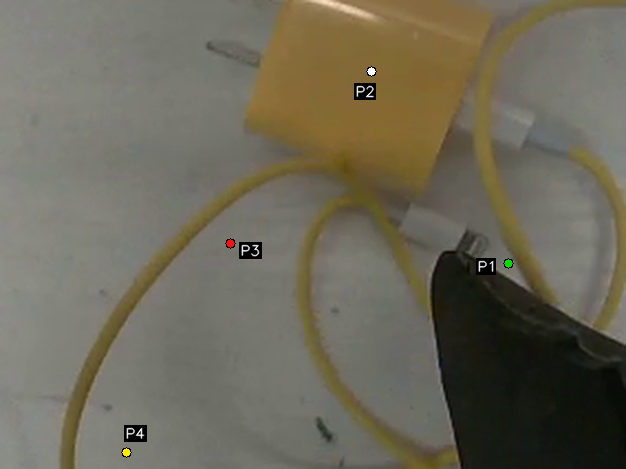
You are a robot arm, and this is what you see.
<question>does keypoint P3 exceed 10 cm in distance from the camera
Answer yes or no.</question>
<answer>yes</answer>
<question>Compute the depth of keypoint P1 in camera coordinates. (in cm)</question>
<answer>21.4</answer>
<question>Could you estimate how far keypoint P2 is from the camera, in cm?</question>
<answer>17.7</answer>
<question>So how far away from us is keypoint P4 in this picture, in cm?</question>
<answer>24.8</answer>
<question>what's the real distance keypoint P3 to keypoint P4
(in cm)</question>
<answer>7.2</answer>
